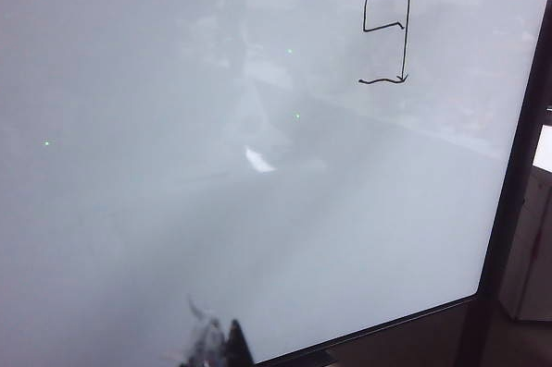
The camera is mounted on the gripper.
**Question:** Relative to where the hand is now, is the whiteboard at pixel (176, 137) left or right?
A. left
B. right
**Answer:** A.

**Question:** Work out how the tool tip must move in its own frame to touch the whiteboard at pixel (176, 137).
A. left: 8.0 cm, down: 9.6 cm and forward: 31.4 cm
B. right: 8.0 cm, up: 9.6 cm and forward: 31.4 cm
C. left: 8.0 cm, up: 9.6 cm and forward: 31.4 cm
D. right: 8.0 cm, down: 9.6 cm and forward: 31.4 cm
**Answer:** A.

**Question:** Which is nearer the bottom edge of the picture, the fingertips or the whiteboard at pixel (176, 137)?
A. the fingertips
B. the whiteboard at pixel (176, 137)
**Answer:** A.

